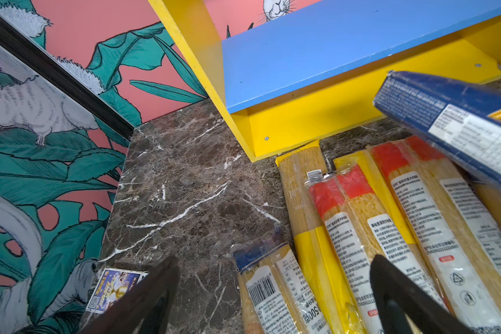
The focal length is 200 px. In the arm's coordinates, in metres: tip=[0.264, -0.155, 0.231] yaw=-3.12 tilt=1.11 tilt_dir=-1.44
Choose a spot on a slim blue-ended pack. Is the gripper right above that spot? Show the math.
Slim blue-ended pack: pixel (493, 129)
Where the gripper would land: (307, 288)
Gap right in the image ≈ 0.147 m
Gap up in the image ≈ 0.073 m
Image right, in the arm's axes = (cos(yaw), sin(yaw)) = (cos(-3.12), sin(-3.12)) = (-1.000, -0.022)
Image up, in the arm's axes = (-sin(yaw), cos(yaw)) = (0.022, -1.000)
Move = gap right × image right + gap up × image up = 0.147 × (-1.000, -0.022) + 0.073 × (0.022, -1.000) = (-0.145, -0.076) m
Target = tip + move = (0.264, -0.155) + (-0.145, -0.076) = (0.119, -0.231) m
Distance to move = √((-0.145)² + (-0.076)²) = 0.164 m
Lined up (within 0.02 m)? 0.164 ≥ 0.02, so no
